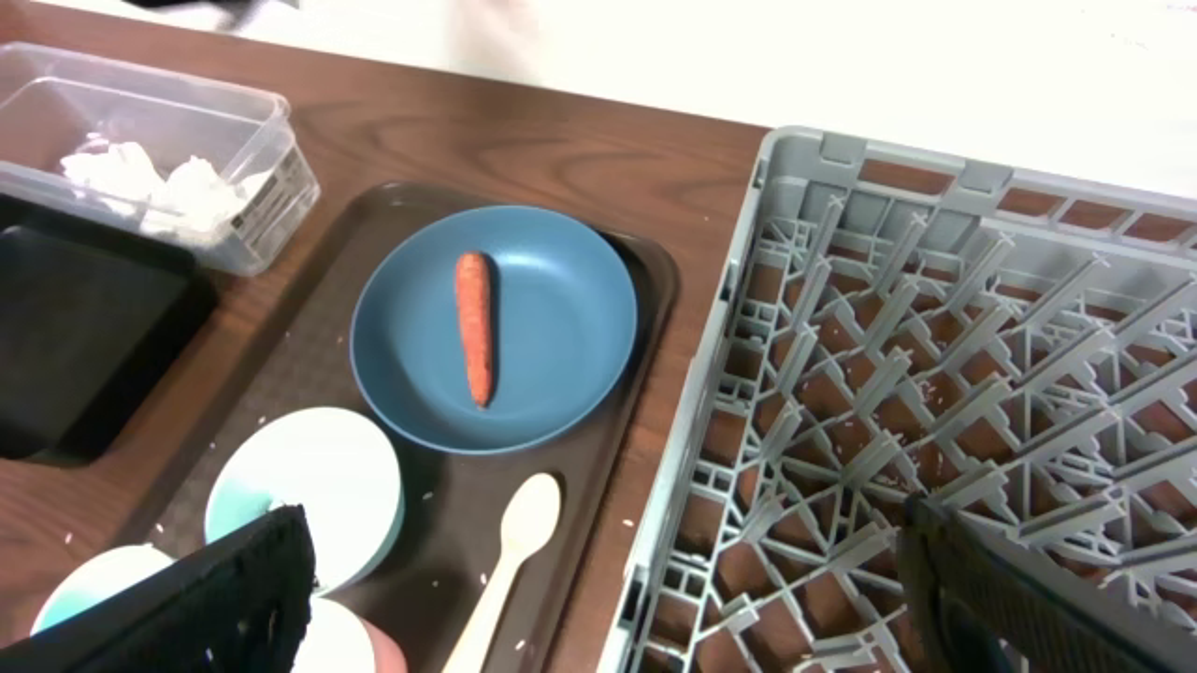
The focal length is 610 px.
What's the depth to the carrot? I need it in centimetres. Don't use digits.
forty-seven centimetres
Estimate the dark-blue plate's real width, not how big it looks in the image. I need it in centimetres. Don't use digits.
twenty centimetres
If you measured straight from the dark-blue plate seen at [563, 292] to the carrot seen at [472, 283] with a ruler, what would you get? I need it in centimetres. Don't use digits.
seven centimetres
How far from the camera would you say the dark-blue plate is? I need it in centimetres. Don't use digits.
forty-nine centimetres
